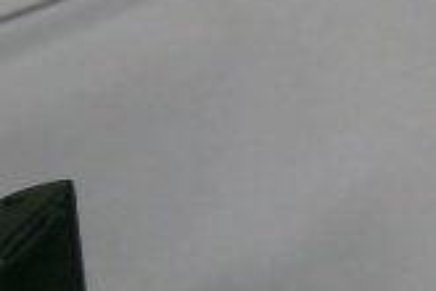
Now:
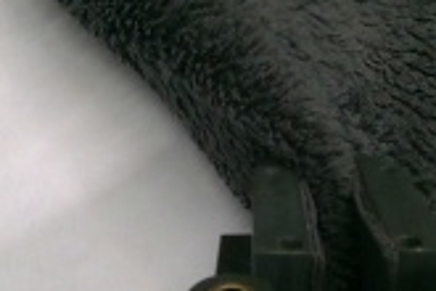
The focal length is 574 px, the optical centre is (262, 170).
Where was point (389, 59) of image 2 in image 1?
out of view
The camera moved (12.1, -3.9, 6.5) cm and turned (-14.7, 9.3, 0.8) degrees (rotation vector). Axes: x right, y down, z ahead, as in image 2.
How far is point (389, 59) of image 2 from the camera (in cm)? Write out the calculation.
Same point in image 1: out of view, so can't triangulate
Depth ≈ 12.4 cm
